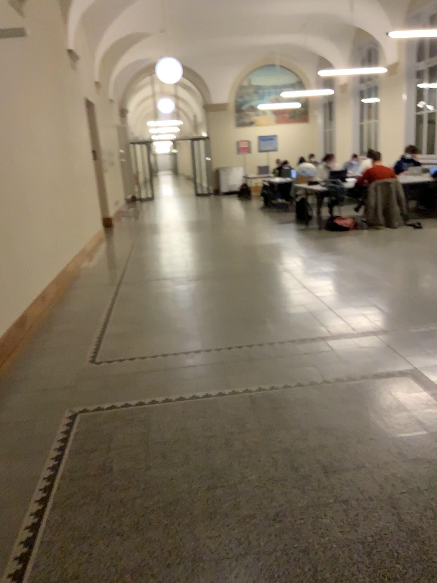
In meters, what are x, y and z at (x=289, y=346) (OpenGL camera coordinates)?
(0.54, -0.46, -3.67)

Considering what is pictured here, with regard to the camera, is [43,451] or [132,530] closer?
[132,530]

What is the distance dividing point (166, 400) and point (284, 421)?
2.46 ft

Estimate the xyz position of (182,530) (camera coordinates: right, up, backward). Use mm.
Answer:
(-139, -961, -1910)

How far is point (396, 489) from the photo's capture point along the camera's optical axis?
2049 millimetres

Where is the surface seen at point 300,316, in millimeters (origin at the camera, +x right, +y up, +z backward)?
(733, -278, -4309)

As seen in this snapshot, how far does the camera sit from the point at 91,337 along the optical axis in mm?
4129

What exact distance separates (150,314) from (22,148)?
1.85 meters

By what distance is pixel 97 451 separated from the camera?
2477 mm

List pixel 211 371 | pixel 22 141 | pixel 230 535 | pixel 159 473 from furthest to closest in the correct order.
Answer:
1. pixel 22 141
2. pixel 211 371
3. pixel 159 473
4. pixel 230 535

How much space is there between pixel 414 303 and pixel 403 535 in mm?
2985

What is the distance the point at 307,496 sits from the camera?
204 cm

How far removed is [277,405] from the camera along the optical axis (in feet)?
9.27

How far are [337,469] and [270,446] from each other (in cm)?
35

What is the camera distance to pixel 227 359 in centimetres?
350

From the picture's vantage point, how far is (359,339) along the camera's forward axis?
3709 mm

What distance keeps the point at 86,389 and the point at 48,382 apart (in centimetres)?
34

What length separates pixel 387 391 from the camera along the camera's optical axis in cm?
289

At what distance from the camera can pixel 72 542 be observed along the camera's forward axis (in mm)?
1896

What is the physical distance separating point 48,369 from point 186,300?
68.2 inches

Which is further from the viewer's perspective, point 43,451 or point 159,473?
point 43,451

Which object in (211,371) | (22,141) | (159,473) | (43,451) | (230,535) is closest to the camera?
(230,535)

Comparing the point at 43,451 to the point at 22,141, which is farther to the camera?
the point at 22,141
